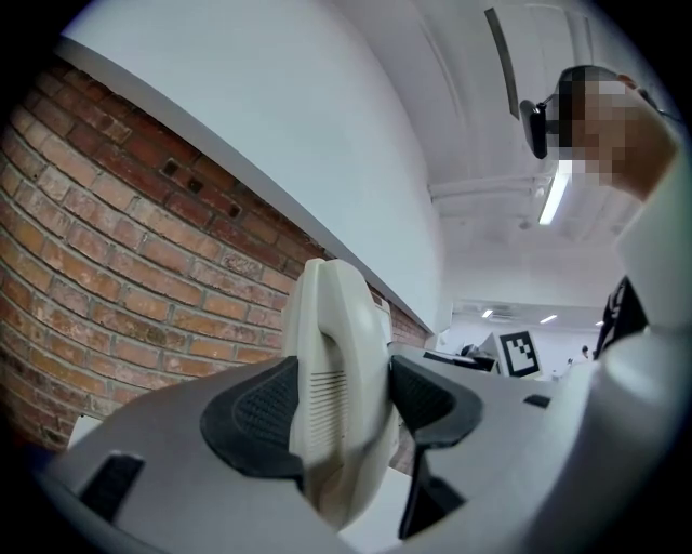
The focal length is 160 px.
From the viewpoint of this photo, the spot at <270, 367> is 2.7 inches away.
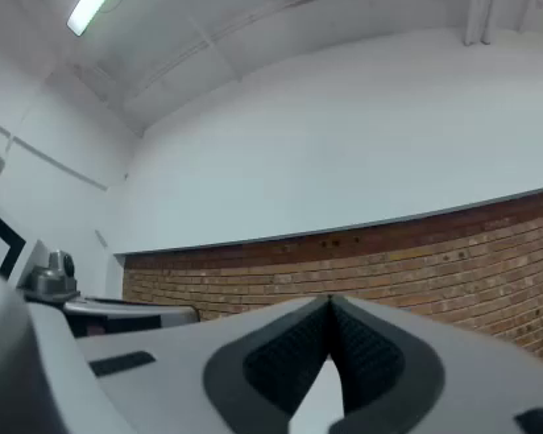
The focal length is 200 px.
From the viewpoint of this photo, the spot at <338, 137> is 44.0 inches away.
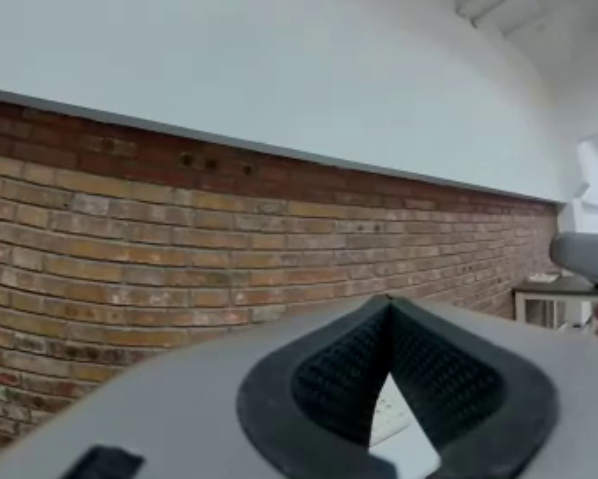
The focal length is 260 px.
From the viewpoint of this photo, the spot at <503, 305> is 59.1 inches away.
